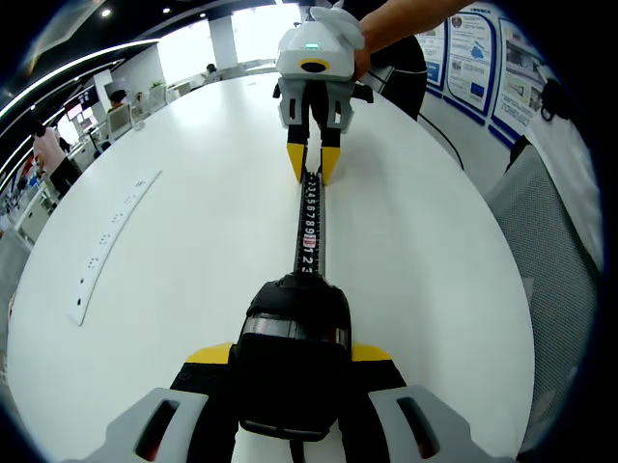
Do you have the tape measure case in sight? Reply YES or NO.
YES
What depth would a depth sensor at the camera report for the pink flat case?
This photo doesn't show any pink flat case.
